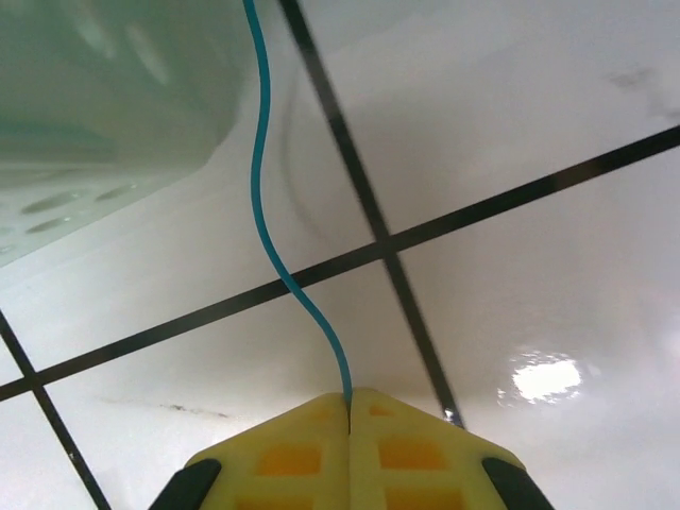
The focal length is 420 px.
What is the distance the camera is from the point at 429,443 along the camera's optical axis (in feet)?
0.228

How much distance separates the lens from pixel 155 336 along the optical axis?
104 millimetres

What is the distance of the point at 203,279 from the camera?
0.100 m

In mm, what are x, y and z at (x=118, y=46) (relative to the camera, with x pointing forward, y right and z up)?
(87, -46, 45)

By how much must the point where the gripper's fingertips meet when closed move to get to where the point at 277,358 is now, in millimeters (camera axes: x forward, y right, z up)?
(9, -17, 10)

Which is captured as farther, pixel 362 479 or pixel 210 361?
pixel 210 361

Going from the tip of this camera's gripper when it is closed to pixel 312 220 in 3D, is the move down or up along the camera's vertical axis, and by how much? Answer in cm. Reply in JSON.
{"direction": "up", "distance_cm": 4.3}

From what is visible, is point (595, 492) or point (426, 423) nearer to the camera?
point (426, 423)

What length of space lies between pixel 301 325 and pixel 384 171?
40 millimetres

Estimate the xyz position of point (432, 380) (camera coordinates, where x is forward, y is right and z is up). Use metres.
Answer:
(0.099, 0.022, -0.029)

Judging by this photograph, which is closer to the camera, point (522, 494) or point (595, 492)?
point (522, 494)

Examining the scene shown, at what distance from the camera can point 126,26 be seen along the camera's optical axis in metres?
0.086

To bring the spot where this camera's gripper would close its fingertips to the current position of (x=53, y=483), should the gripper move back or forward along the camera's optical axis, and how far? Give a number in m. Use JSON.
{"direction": "forward", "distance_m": 0.024}

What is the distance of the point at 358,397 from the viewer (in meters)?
0.086

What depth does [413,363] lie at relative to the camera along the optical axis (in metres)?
0.099

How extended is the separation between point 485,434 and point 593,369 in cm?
2.9

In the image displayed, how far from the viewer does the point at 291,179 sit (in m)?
0.093

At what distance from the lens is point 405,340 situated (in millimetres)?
98

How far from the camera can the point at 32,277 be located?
10.4 cm

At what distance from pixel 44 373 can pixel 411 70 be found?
0.118 metres

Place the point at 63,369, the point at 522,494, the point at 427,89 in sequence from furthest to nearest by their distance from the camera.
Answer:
the point at 63,369 > the point at 427,89 > the point at 522,494

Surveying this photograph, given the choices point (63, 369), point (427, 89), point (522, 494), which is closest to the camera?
point (522, 494)

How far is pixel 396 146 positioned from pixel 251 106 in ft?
0.107

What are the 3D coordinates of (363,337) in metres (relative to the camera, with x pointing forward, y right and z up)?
(0.099, 0.006, -0.018)

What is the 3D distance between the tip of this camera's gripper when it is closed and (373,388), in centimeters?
1.0

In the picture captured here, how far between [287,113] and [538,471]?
10.2 centimetres
